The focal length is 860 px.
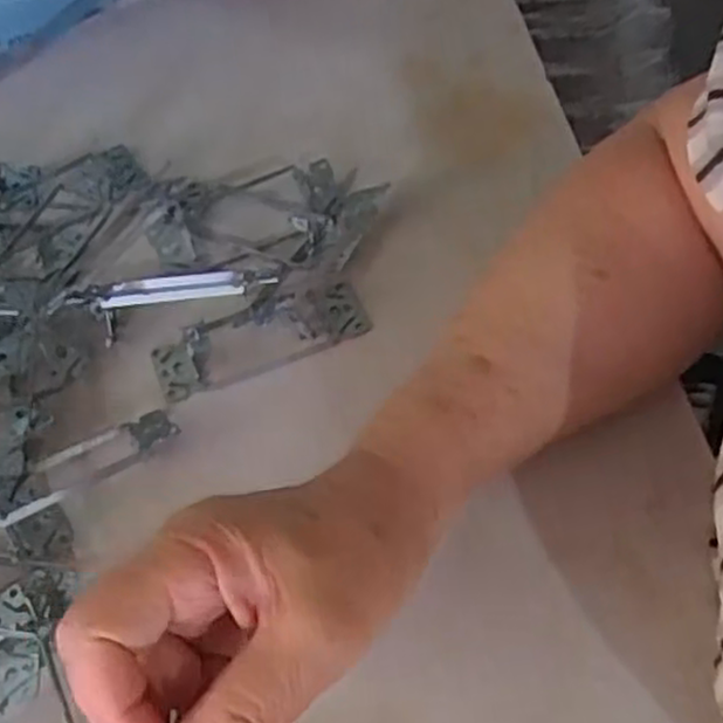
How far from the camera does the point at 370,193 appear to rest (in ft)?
1.532

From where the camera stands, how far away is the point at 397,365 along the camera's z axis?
1.378ft

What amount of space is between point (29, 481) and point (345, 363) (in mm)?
162

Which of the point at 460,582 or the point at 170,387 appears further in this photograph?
the point at 170,387

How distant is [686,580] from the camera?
37.4 cm

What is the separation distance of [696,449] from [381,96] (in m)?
0.284

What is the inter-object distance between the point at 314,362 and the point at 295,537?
16.7 centimetres

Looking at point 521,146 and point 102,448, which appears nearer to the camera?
point 102,448

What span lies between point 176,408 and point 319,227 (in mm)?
130

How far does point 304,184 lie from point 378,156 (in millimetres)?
56

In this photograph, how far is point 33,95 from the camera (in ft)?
1.716

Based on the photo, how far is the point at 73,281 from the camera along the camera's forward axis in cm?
44.9

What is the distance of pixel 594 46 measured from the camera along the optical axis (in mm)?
917

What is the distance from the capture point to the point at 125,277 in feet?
1.489

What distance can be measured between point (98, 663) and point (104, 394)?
0.198 metres

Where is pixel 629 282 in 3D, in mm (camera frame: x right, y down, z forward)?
(111, -32, 370)

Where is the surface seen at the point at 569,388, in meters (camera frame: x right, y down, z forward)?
(0.084, 0.012, 0.356)

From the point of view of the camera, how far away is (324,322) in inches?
17.32

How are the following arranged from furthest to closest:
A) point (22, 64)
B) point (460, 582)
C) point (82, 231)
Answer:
point (22, 64)
point (82, 231)
point (460, 582)

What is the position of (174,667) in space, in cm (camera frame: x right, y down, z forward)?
(-5.9, 9.7, 26.2)

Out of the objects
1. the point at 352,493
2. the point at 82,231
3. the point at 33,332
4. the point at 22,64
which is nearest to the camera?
the point at 352,493

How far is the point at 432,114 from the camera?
533mm
